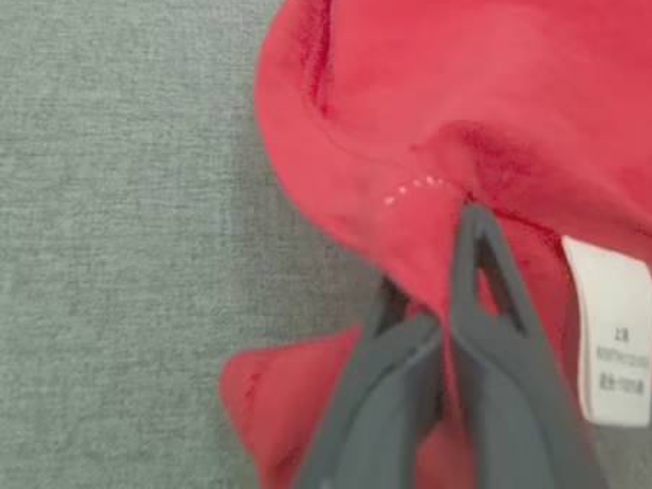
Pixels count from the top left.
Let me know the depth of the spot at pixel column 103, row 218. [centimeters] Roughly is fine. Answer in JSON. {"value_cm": 17}
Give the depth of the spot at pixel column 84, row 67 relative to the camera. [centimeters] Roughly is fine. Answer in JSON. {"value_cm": 20}
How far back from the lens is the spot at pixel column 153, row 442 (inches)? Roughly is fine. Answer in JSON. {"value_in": 6}
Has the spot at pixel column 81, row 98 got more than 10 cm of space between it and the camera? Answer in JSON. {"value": true}
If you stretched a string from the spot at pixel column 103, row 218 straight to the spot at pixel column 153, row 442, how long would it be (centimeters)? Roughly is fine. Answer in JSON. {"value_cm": 5}
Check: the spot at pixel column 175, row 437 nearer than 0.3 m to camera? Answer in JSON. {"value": true}
